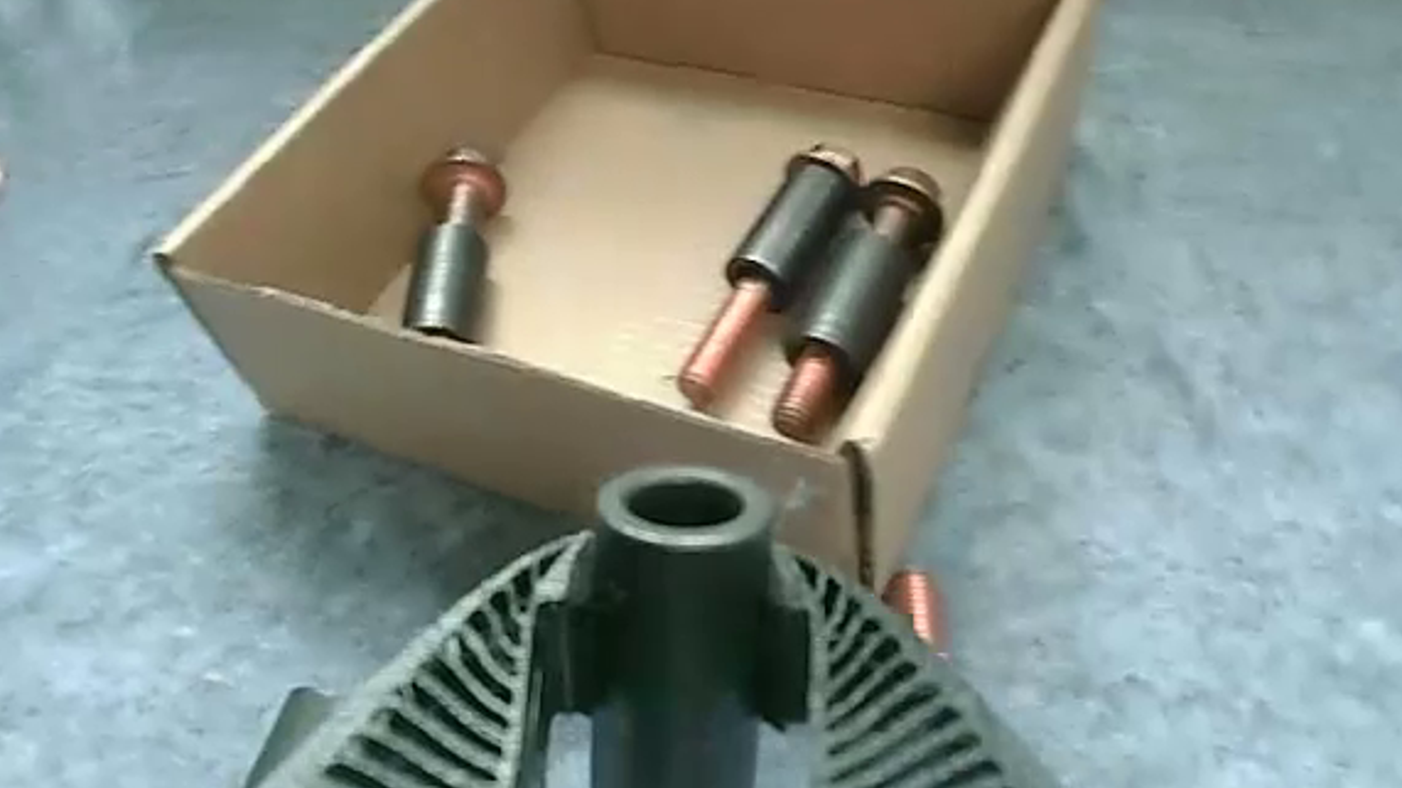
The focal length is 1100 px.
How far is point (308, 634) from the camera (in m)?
0.22
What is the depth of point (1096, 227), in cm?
26.9
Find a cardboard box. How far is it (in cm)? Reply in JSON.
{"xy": [644, 52], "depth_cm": 33.0}
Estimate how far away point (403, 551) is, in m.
0.23
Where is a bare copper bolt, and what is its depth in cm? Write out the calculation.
Position in the image: (909, 592)
Edges: (894, 576), (944, 626)
Span in pixels = √((944 − 894)² + (626 − 576)²) = 71 px
Actual span ≈ 1.3 cm
Distance = focal length × actual span ÷ span in pixels = 1100 × 1.3 ÷ 71 = 20.1 cm
